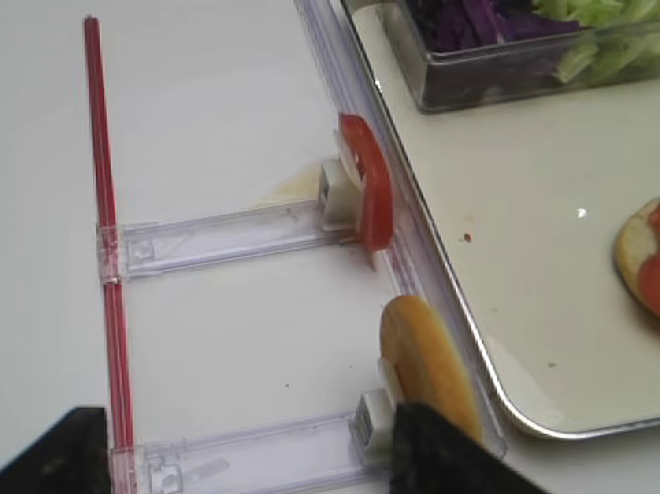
Seen from the wrist camera, the red strip near (x=115, y=318) is offset from the fingertips by 3 inches left.
To be level with the red strip near (x=115, y=318), the gripper must still advance 10 inches.
